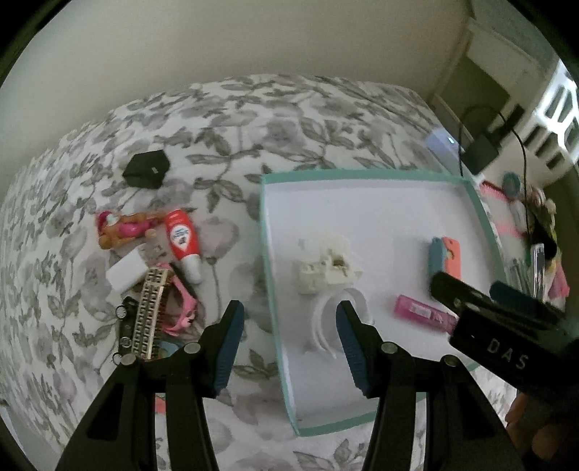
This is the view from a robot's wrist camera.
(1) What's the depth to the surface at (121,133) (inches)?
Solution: 10.7 inches.
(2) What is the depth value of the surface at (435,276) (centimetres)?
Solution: 13.1 centimetres.
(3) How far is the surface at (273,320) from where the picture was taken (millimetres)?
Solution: 161 millimetres.
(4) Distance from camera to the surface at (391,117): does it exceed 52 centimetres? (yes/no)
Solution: No.
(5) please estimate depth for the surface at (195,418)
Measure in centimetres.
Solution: 4.2 centimetres.
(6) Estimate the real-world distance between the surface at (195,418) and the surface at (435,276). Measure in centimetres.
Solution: 15.9 centimetres.
